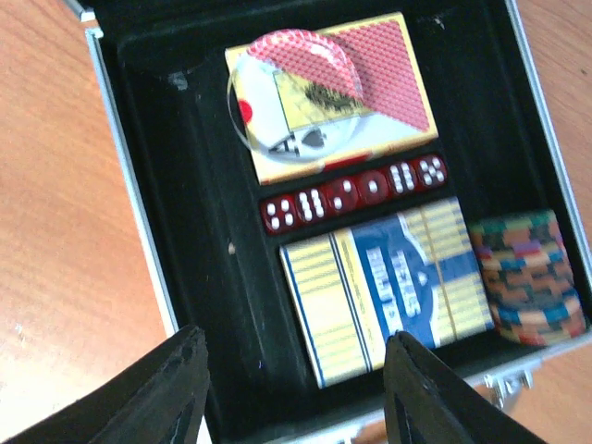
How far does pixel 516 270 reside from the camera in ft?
0.547

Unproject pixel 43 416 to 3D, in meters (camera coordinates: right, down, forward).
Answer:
(-0.126, 0.098, 0.179)

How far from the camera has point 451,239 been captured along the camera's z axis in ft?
0.573

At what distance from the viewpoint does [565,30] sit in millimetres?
220

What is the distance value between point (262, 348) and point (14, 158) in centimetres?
16.0

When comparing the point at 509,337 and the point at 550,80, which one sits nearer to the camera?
the point at 509,337

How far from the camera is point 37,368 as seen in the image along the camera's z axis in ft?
0.590

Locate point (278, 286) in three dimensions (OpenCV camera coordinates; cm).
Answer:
(-0.8, 3.2, 17.4)

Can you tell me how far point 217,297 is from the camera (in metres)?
0.182

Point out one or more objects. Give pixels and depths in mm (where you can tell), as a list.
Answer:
- clear disc [294, 92]
- blue-yellow deck [393, 282]: 170 mm
- red-backed deck [388, 65]: 176 mm

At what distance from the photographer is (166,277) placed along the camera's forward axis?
0.158 metres

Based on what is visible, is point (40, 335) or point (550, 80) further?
point (550, 80)

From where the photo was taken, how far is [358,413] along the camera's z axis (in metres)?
0.161

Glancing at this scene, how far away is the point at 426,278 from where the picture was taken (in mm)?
172

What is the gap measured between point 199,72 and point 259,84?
0.141 ft

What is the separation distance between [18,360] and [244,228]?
0.429ft

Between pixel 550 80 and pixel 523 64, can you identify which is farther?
pixel 550 80

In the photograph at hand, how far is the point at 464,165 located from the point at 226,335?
6.23 inches
